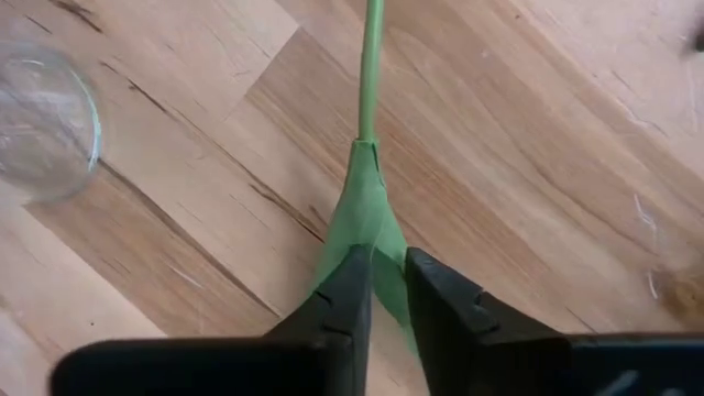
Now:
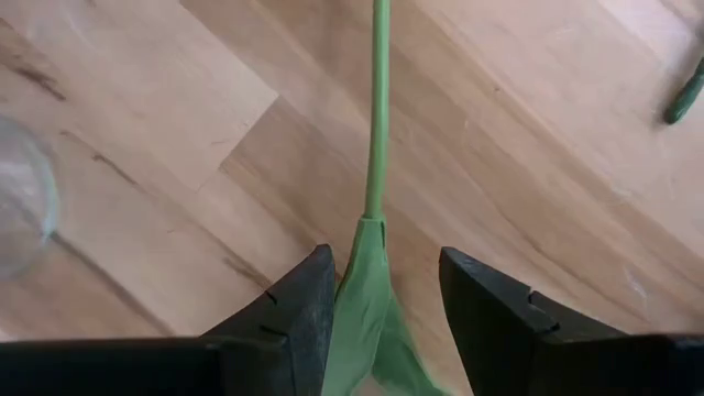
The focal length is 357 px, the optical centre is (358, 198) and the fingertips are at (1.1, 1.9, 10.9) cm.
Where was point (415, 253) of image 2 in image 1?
[427, 181]
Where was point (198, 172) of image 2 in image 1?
[224, 101]
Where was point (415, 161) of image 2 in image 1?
[430, 91]
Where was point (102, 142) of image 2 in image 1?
[137, 72]
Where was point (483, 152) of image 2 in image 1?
[499, 82]
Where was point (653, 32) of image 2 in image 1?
out of view
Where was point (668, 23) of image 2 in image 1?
out of view
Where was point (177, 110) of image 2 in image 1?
[204, 41]
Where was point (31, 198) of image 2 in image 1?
[79, 129]
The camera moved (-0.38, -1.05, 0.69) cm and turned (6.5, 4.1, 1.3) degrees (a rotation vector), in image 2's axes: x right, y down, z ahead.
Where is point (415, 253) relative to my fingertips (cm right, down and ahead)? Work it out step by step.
In image 1: (427, 181)
Lens distortion: small
Corrected for the turn = (427, 181) rotated by (-6.5, -4.1, -1.3) degrees = (401, 220)
Shift in y = 220 - 253 = -33 px
Pixels from centre = 220 - 198 = 22 px
Depth = (focal length * move down - pixels from centre * move ahead) / shift = (357 * (-1.05) - 22 * 0.69) / (-33) = (-374.85 - 15.18) / (-33) = -390.03 / (-33) = 11.8 cm
Right of the camera = (x - centre x) * depth / focal length = (415 - 358) * 11.8 / 357 = 1.9 cm
Down from the camera = (y - centre y) * depth / focal length = (253 - 198) * 11.8 / 357 = 1.8 cm
Offset = (right, down, depth) - fingertips = (1.9, 1.8, 11.8) - (1.1, 1.9, 10.9) = (0.8, -0.1, 0.9) cm
Would closing now pinch that exact spot? maybe
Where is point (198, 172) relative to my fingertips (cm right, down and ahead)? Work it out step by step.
In image 1: (224, 101)
Lens distortion: small
Corrected for the turn = (224, 101) rotated by (-6.5, -4.1, -1.3) degrees = (196, 144)
Shift in y = 144 - 172 = -28 px
Pixels from centre = 144 - 198 = -54 px
Depth = (focal length * move down - pixels from centre * move ahead) / shift = (357 * (-1.05) - (-54) * 0.69) / (-28) = (-374.85 - (-37.26)) / (-28) = -337.59 / (-28) = 12.1 cm
Right of the camera = (x - centre x) * depth / focal length = (198 - 358) * 12.1 / 357 = -5.4 cm
Down from the camera = (y - centre y) * depth / focal length = (172 - 198) * 12.1 / 357 = -0.9 cm
Offset = (right, down, depth) - fingertips = (-5.4, -0.9, 12.1) - (1.1, 1.9, 10.9) = (-6.5, -2.8, 1.2) cm
Would closing now pinch that exact spot? no
